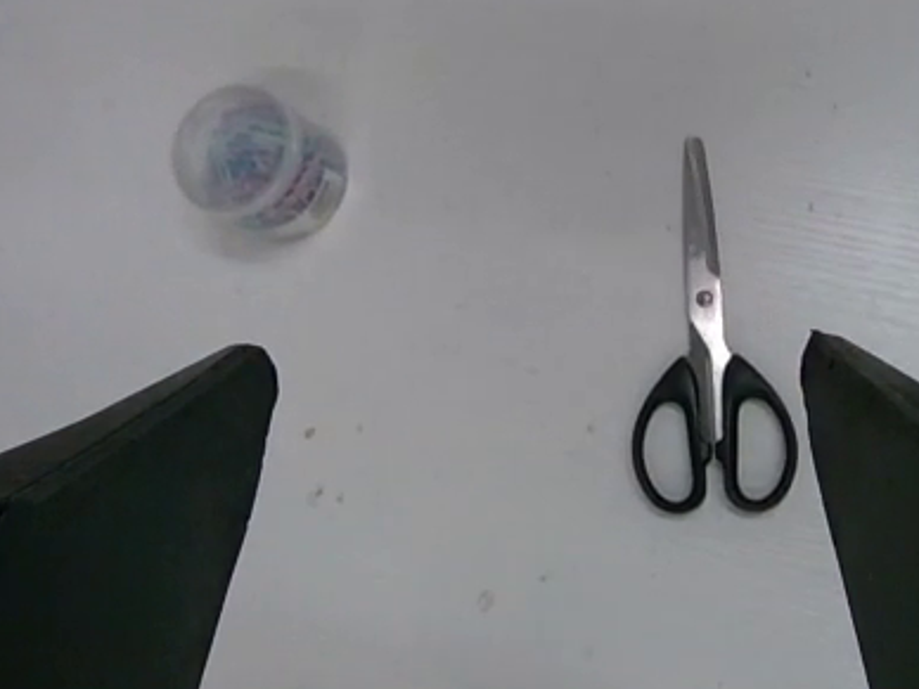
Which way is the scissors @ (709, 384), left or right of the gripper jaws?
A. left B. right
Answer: B
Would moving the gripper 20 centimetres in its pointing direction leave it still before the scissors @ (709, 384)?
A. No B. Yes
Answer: A
